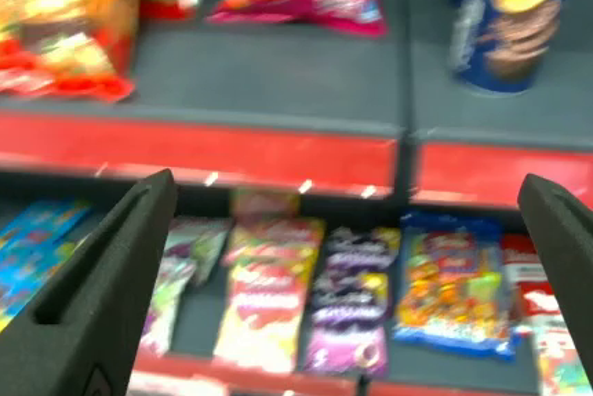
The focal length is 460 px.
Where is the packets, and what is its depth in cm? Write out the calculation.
Position in the image: (331, 295)
Endpoints: (311, 295), (389, 303)
Apparent span = √((389 - 311)² + (303 - 295)²) = 78 px
True span ≈ 11.7 cm
Depth = focal length · true span / apparent span = 460 · 11.7 / 78 = 69.0 cm
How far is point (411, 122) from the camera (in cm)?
33.7
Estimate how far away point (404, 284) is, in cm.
67.6
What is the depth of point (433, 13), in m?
0.467
